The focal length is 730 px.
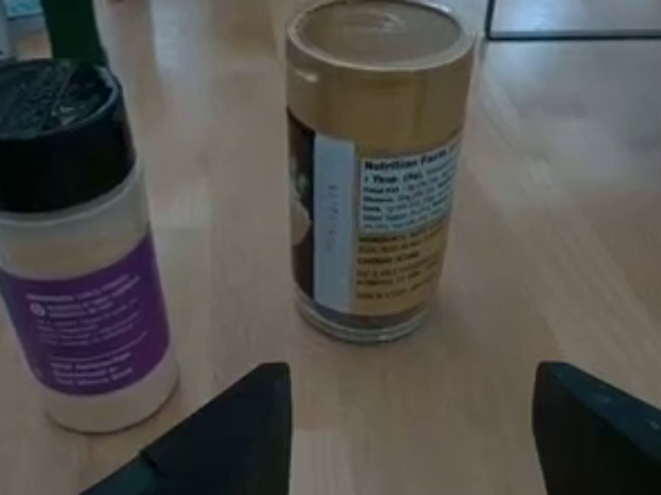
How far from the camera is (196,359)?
0.882 ft

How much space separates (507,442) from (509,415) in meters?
0.012

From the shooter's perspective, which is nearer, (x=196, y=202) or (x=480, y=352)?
(x=480, y=352)

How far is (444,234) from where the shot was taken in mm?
261

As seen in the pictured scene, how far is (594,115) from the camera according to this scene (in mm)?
418

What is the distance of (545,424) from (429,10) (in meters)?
0.175

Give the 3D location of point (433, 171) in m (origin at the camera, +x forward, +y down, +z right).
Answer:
(0.233, -0.024, 0.033)

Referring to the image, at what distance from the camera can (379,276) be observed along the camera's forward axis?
0.253 m

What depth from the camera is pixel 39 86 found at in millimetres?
193

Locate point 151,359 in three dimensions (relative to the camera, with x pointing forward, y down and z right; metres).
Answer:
(0.231, 0.036, -0.057)

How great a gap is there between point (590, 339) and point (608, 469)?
212mm

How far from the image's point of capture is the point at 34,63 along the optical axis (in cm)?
20.2

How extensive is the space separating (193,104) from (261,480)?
35.9 cm

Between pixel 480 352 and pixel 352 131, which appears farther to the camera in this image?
pixel 480 352

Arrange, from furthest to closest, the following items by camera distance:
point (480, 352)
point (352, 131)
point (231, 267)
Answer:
point (231, 267)
point (480, 352)
point (352, 131)

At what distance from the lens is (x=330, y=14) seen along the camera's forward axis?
0.238 metres

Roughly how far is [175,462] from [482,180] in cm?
31.1

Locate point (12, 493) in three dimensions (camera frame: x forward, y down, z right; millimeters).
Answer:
(224, 76, -99)

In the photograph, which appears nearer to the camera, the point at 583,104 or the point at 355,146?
the point at 355,146

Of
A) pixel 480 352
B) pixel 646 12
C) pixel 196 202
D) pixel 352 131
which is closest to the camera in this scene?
pixel 352 131

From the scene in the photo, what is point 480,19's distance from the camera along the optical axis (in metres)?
0.521

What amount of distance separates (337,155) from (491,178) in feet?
0.527

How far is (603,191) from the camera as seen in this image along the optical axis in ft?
1.177
